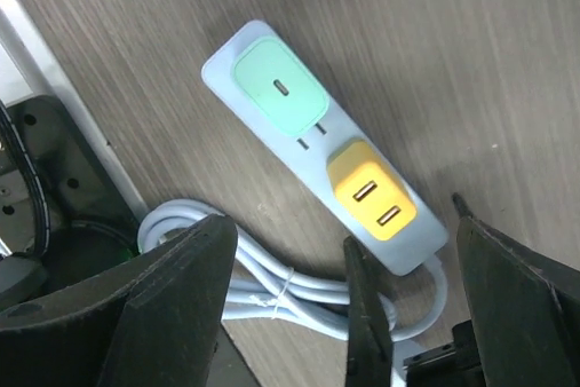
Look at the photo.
**The yellow plug @ 367,188 width? Give it in cm. Reply in plain English.**
About 2.7 cm across.

**The teal plug @ 268,71 width? Give it in cm. Reply in plain English.**
About 2.6 cm across.

**What distance separates the teal plug @ 268,71 from the camera? Give it in cm. Reply in plain English.**
I'd estimate 18.8 cm.

**Please tell me the depth of the yellow plug @ 367,188 as seen from the camera. Give it in cm. Reply in plain English.**
21.1 cm or so.

**how long is the teal plug @ 268,71 actually, not in the image
Give it in cm. Reply in plain English.**
That's around 4.1 cm.

